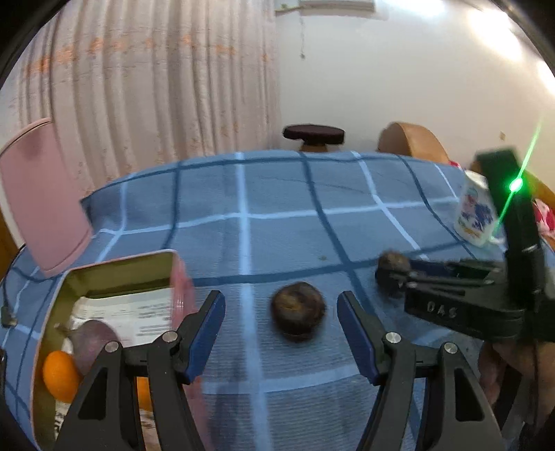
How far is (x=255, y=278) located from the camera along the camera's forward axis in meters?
0.202

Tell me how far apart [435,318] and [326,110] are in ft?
8.334

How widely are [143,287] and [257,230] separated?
0.148m

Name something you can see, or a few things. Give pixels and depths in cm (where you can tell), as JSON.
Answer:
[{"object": "purple fruit", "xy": [97, 338]}, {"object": "pink lid", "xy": [37, 201]}, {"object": "dark stool", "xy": [314, 133], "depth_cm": 177.8}, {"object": "open pink box", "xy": [121, 267], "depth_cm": 16.4}]

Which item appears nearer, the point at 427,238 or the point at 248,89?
the point at 427,238

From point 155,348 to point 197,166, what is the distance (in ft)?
1.009

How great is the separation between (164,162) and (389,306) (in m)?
1.295

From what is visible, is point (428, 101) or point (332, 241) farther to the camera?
point (428, 101)

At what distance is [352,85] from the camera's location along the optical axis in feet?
5.884

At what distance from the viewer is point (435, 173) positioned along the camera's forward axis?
1.129 feet

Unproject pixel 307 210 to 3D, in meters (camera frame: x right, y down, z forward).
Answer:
(0.038, -0.040, 0.295)

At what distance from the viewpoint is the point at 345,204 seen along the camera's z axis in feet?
0.996

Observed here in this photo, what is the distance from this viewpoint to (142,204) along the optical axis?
288 millimetres

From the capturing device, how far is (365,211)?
0.965 feet

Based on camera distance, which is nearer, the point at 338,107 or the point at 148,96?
the point at 148,96

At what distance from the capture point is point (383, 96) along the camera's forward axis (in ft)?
5.726

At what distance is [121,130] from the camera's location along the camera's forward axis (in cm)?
72.4

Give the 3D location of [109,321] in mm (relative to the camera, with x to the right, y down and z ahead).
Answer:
(-166, 80, 148)
